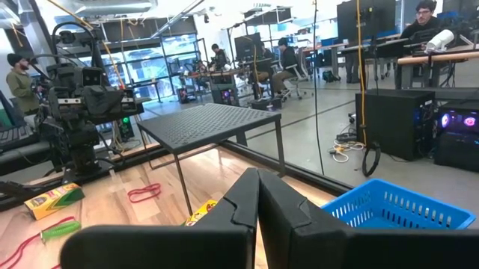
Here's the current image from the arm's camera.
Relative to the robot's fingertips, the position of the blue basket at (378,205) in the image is lower.
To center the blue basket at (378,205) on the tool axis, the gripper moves 0.188 metres to the right and 0.155 metres down.
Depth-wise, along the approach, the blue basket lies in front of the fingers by 0.188 metres.
